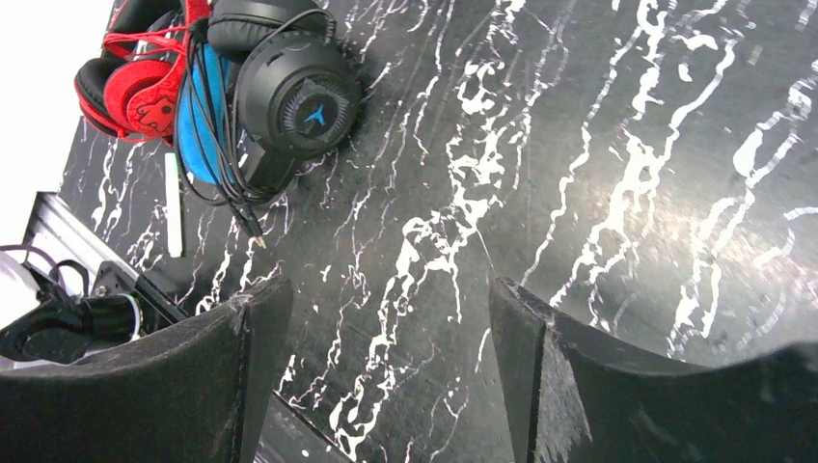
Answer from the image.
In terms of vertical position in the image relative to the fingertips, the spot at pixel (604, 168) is further up.
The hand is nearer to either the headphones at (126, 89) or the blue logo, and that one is the blue logo.
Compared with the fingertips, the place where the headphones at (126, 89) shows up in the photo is higher.
